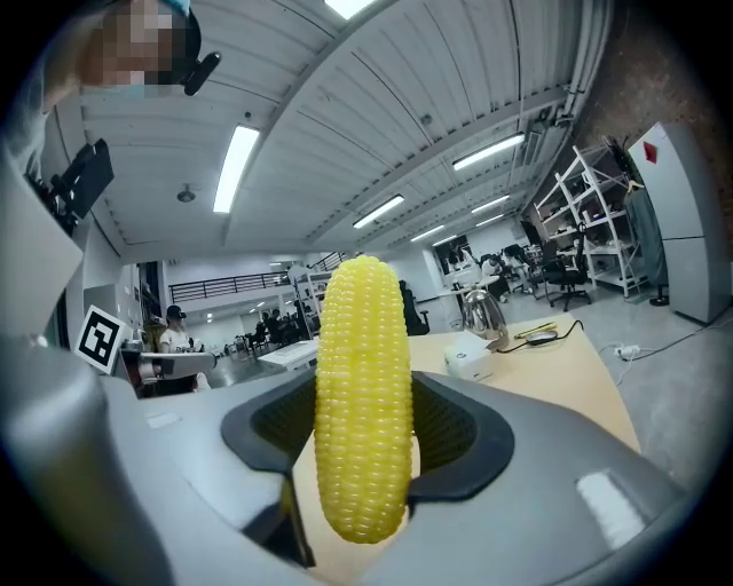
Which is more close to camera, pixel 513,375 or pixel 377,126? pixel 513,375
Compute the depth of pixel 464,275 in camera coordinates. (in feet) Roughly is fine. 7
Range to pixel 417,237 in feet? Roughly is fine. 16
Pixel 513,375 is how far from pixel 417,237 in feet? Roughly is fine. 16
